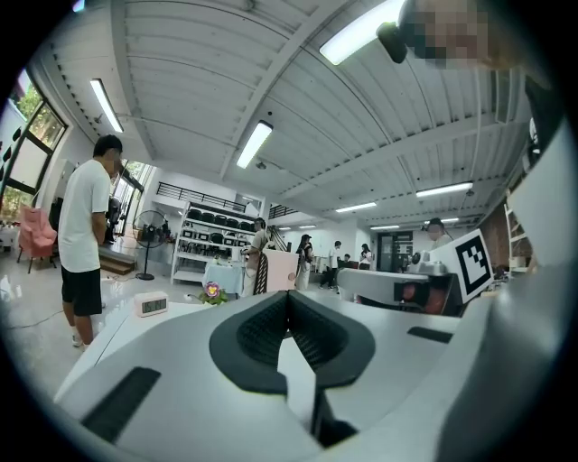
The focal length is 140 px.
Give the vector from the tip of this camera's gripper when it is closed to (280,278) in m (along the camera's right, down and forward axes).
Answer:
(-0.030, 0.143, 0.375)

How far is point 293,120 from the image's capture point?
5.423 ft

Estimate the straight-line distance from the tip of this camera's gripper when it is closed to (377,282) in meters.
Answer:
0.090

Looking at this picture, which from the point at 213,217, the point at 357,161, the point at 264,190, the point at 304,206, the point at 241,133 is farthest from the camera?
the point at 304,206

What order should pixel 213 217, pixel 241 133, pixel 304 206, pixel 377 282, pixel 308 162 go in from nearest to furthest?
pixel 377 282
pixel 241 133
pixel 308 162
pixel 213 217
pixel 304 206

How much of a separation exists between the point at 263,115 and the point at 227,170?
203.7cm

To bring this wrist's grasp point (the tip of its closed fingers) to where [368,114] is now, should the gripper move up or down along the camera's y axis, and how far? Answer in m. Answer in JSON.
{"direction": "up", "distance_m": 1.502}

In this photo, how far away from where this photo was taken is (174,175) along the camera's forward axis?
582.9 cm

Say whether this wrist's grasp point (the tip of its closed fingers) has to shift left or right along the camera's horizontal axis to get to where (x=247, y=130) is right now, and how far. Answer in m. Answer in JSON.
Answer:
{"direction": "left", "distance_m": 0.650}

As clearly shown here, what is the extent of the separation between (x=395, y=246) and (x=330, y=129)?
482.2 cm

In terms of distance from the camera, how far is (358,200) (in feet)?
12.693

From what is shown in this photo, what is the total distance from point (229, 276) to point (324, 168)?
2828mm

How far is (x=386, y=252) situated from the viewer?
14.652ft

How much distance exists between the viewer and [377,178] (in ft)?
8.522

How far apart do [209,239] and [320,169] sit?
292.3 centimetres

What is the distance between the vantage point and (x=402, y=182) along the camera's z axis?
2483 mm

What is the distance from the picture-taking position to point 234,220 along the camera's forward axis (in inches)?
125.96

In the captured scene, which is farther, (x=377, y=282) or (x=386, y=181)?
(x=386, y=181)

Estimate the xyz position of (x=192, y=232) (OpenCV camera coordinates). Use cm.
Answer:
(-209.7, 15.0, 270.2)

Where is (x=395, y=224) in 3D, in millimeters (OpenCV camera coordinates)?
(3972, -54, 4204)

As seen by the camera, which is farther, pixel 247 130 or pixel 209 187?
pixel 209 187

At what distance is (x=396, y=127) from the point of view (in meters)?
1.329

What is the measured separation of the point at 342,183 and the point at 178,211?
8.251 meters

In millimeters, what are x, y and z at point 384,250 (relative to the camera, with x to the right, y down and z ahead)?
(3763, 953, 4538)

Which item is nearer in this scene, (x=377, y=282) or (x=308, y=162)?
(x=377, y=282)

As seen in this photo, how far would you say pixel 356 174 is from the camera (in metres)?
2.652

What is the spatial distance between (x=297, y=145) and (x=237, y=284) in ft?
8.871
